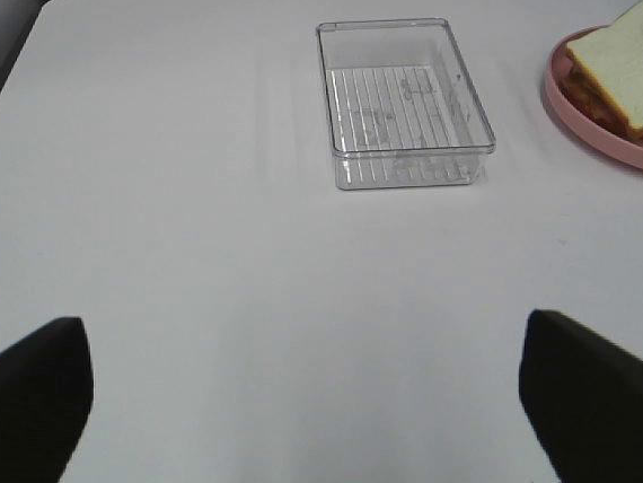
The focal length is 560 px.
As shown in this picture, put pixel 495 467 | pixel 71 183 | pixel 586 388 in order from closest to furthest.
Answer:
pixel 586 388 → pixel 495 467 → pixel 71 183

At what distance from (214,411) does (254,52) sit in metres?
0.39

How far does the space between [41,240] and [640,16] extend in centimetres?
56.6

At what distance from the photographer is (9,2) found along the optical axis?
2.065 ft

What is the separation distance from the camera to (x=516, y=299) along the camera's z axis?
419 mm

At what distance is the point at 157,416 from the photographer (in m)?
0.36

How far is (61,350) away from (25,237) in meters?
0.38

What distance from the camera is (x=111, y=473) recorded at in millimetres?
338

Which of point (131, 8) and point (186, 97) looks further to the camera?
point (131, 8)

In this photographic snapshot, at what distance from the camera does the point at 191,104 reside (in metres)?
0.54

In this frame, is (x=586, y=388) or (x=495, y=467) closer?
(x=586, y=388)

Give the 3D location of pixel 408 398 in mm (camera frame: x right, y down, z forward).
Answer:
(56, 101, 370)

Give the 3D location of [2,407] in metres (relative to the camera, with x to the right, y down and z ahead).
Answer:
(-0.050, 0.026, 0.088)

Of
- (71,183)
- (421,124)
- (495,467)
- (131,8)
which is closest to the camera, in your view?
(495,467)

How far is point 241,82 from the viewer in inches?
22.27

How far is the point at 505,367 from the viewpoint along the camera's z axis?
0.39m

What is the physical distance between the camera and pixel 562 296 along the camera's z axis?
42.2cm

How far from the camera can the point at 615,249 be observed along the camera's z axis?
0.45m

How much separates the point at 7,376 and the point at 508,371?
348mm

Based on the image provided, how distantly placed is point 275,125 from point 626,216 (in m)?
0.31

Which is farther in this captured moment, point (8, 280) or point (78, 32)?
point (78, 32)

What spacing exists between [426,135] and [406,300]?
0.18m

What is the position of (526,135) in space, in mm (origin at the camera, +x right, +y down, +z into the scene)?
(193, -100, 528)
